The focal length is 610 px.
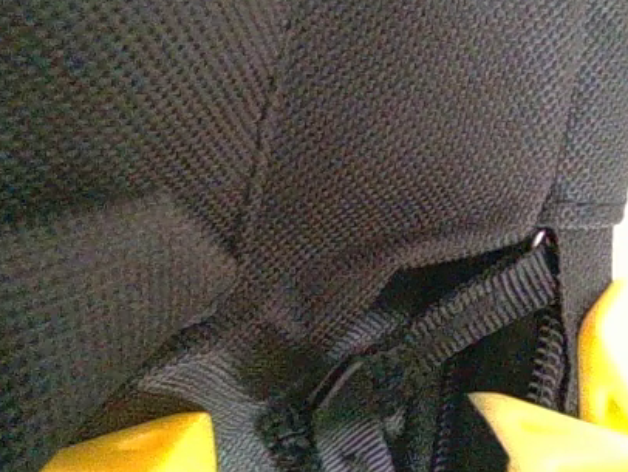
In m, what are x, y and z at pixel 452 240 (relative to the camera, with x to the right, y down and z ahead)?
(0.021, 0.001, 0.090)

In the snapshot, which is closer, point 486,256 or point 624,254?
point 486,256

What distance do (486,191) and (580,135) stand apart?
0.67 inches

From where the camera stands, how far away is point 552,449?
73mm

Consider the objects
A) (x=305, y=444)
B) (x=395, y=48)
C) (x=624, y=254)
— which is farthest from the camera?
(x=624, y=254)

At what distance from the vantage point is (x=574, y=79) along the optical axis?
8.4 centimetres

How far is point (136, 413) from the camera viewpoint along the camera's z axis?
84 mm

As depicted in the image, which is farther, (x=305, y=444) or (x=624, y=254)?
(x=624, y=254)

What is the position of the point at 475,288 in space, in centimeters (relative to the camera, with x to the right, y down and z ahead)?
(2.5, 0.8, 9.3)

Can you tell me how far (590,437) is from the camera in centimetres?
7.6

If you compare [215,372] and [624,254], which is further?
[624,254]

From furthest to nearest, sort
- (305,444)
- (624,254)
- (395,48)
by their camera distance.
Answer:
(624,254) → (305,444) → (395,48)

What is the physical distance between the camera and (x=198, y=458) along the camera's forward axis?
0.086 meters

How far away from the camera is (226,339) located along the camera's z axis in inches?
3.40

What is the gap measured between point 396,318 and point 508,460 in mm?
30

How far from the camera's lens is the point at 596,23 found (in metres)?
0.084

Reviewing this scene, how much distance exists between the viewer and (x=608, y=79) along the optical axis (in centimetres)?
8.6

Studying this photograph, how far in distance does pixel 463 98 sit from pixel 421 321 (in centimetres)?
3.5

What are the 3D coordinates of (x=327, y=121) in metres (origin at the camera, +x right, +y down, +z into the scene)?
(0.002, -0.015, 0.079)

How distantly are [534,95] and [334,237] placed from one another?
34 millimetres

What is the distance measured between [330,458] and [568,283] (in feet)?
0.153

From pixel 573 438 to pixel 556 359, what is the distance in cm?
2.0

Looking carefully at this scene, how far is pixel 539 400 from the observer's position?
96 mm
